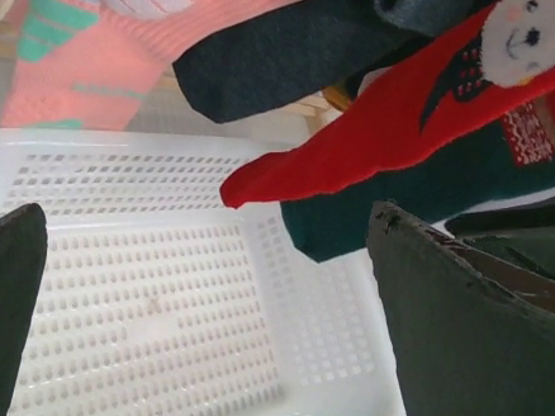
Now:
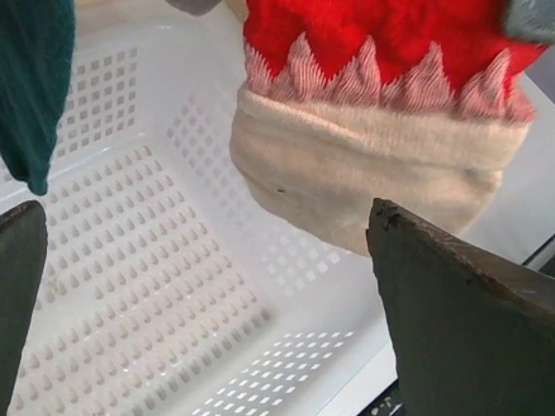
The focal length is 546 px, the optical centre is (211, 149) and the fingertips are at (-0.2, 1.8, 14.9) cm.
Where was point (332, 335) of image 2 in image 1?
out of view
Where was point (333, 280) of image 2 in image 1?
[350, 385]
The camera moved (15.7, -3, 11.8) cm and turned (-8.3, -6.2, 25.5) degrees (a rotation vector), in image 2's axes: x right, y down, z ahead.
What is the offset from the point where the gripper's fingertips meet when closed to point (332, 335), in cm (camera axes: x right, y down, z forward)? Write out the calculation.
Same point in image 1: out of view, so can't triangulate
Depth ≈ 33.8 cm
Right of the camera = (x − centre x) × depth ÷ focal length = (332 − 211) × 33.8 ÷ 546 = 7.5 cm
Down from the camera = (y − centre y) × depth ÷ focal length = (335 − 149) × 33.8 ÷ 546 = 11.5 cm
From the fingertips = (right, down, depth) − fingertips = (7.5, 11.5, 33.8) − (-0.2, 1.8, 14.9) = (7.7, 9.7, 18.9) cm
Would closing now pinch that exact spot? no
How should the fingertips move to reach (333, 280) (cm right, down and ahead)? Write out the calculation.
Same point in image 1: (350, 385)
Lens distortion: small
With the camera's turn undone = (350, 385) rotated by (8.3, 6.2, -25.5) degrees = (478, 212)
Parallax in x = 478 − 333 = 145 px
Pixels from centre = 478 − 211 = 267 px
Depth = (focal length × move right − pixels from centre × move ahead) ÷ parallax = (546 × 15.7 − 267 × 11.8) ÷ 145 = (8572.2 − 3150.6) ÷ 145 = 5421.6 ÷ 145 = 37.4 cm
Right of the camera = (x − centre x) × depth ÷ focal length = (333 − 211) × 37.4 ÷ 546 = 8.4 cm
Down from the camera = (y − centre y) × depth ÷ focal length = (280 − 149) × 37.4 ÷ 546 = 9.0 cm
From the fingertips = (right, down, depth) − fingertips = (8.4, 9.0, 37.4) − (-0.2, 1.8, 14.9) = (8.6, 7.2, 22.5) cm
Would closing now pinch that exact spot? no
